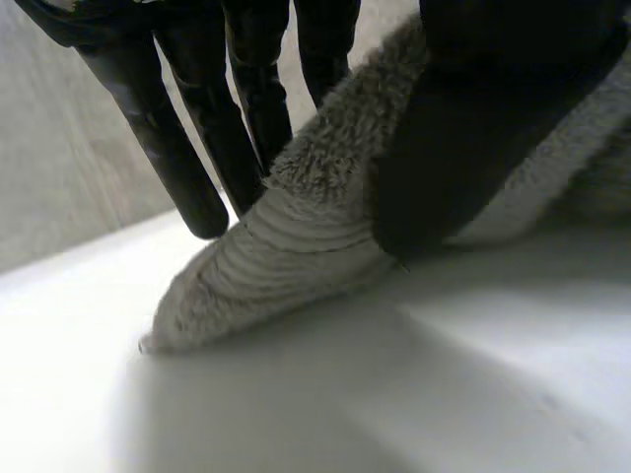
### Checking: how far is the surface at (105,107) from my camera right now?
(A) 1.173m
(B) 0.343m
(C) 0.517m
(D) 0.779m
C

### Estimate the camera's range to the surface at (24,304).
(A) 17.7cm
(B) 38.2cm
B

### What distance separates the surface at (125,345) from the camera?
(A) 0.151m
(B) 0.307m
B

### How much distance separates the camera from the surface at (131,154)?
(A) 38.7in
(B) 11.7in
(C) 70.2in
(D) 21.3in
D

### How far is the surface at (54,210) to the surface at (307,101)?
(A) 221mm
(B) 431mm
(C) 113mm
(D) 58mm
B

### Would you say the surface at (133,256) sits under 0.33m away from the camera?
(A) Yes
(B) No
B

